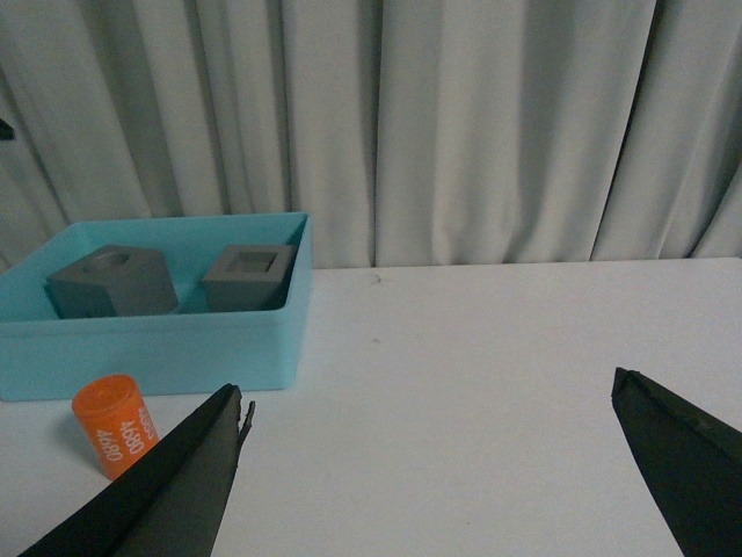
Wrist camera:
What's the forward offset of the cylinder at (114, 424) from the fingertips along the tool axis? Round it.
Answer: 18 cm
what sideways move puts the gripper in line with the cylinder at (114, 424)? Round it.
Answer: left by 21 cm
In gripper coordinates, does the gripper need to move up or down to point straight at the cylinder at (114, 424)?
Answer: down
